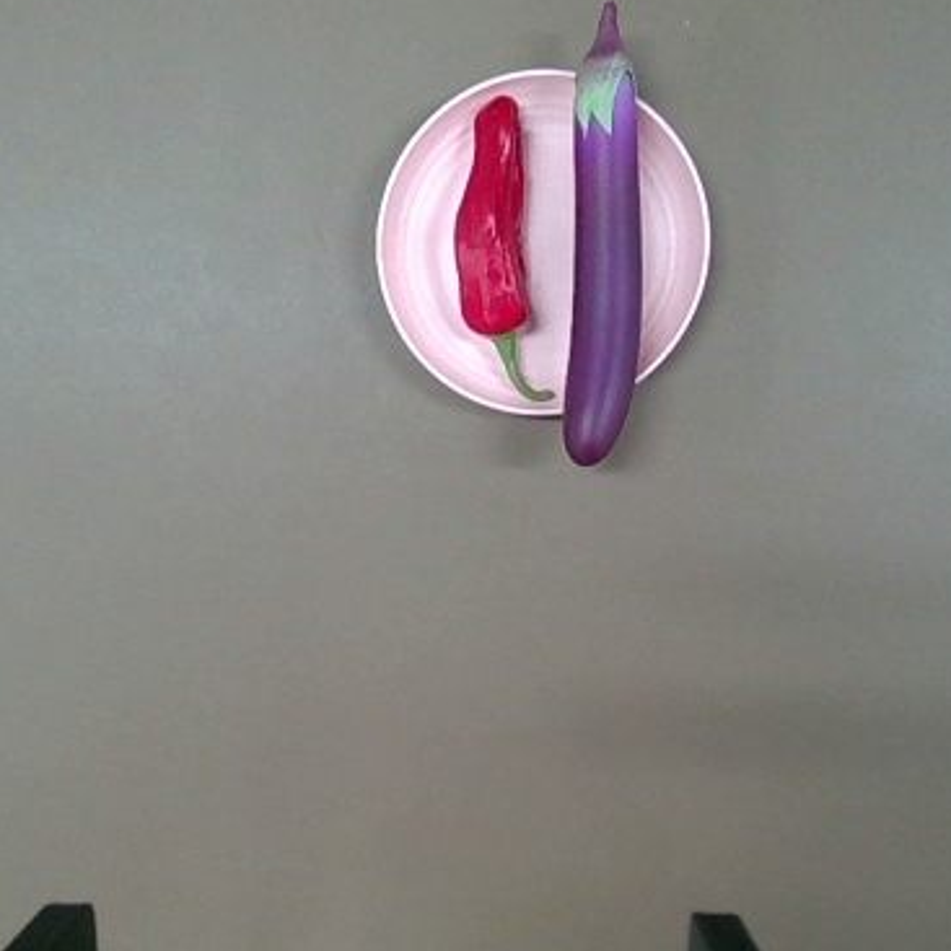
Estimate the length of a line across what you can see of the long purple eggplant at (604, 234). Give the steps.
Physical size ≈ 3.6 cm
Edges: (575, 233), (640, 236)
Size in the image = √((640 - 575)² + (236 - 233)²) = 65 px
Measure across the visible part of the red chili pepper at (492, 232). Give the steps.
Physical size ≈ 15.3 cm
Edges: (478, 115), (511, 380)
Size in the image = √((511 - 478)² + (380 - 115)²) = 267 px
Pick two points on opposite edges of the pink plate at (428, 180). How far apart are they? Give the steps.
Physical size ≈ 18.1 cm
Edges: (472, 399), (476, 86)
Size in the image = √((476 - 472)² + (399 - 86)²) = 313 px
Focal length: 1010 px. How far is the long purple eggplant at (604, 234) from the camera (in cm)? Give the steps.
Depth = focal length · physical size / size in the image = 1010 · 3.6 / 65 = 55.9 cm
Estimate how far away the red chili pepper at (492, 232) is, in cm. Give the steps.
Depth = focal length · physical size / size in the image = 1010 · 15.3 / 267 = 57.9 cm
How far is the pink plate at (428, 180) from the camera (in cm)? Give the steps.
Depth = focal length · physical size / size in the image = 1010 · 18.1 / 313 = 58.4 cm
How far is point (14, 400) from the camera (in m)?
0.651
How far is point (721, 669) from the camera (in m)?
0.665
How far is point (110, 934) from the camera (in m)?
0.718
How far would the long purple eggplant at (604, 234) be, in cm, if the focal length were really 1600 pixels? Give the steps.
Depth = focal length · physical size / size in the image = 1600 · 3.6 / 65 = 88.6 cm
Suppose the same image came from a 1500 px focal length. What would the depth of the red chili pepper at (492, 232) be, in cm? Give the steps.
Depth = focal length · physical size / size in the image = 1500 · 15.3 / 267 = 86.0 cm
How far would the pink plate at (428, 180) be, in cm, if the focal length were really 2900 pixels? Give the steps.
Depth = focal length · physical size / size in the image = 2900 · 18.1 / 313 = 167.7 cm
